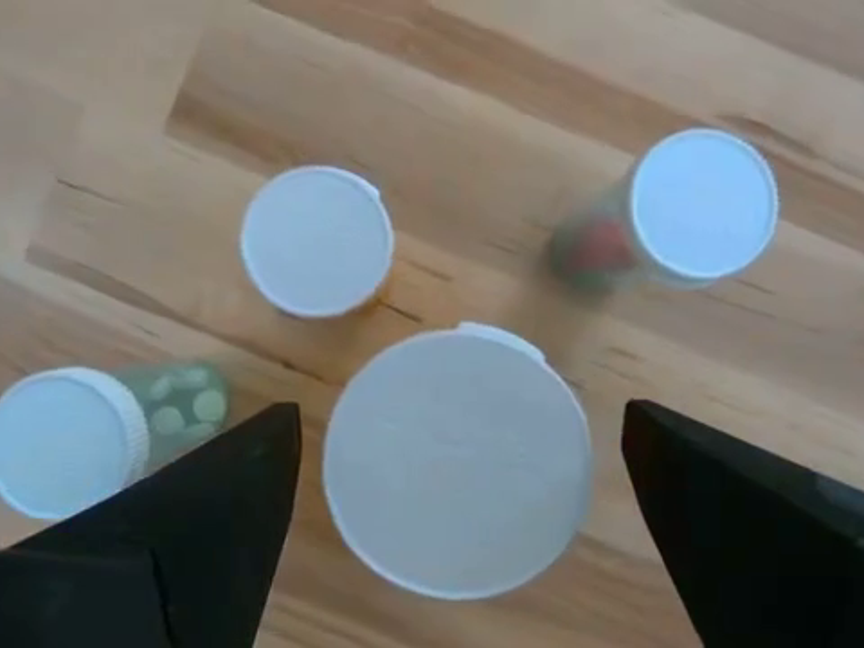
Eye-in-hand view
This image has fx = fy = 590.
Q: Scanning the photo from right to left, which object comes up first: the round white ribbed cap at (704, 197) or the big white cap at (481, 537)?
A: The round white ribbed cap
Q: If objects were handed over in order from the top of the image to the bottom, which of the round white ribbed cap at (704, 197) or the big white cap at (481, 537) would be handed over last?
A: The big white cap
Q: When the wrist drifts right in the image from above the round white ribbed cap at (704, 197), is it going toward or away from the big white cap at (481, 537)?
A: Away from
